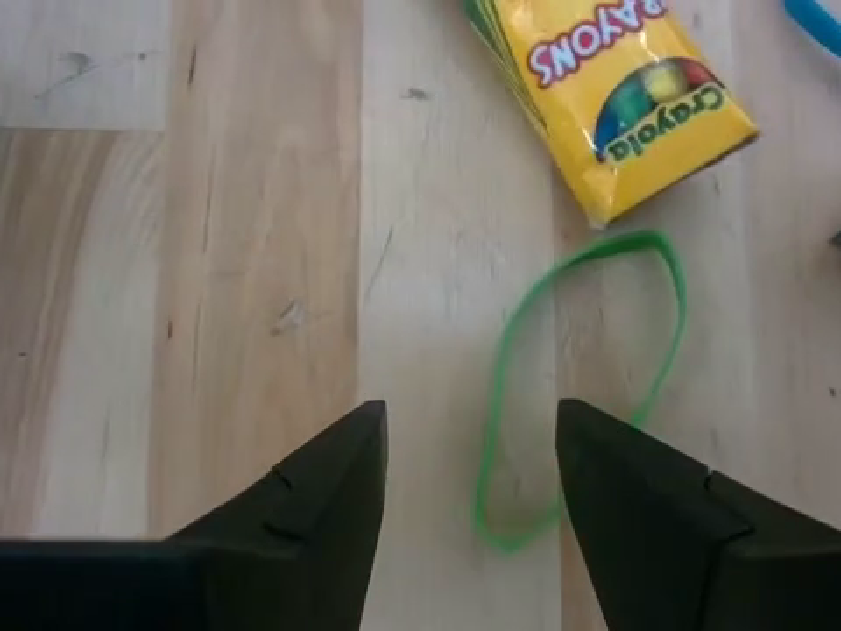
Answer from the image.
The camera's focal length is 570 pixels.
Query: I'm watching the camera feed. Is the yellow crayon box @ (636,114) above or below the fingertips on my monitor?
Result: above
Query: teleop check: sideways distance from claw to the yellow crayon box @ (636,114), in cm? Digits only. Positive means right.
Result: 3.0
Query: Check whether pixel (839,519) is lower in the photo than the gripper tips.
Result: yes
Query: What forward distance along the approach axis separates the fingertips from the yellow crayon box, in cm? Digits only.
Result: 1.9
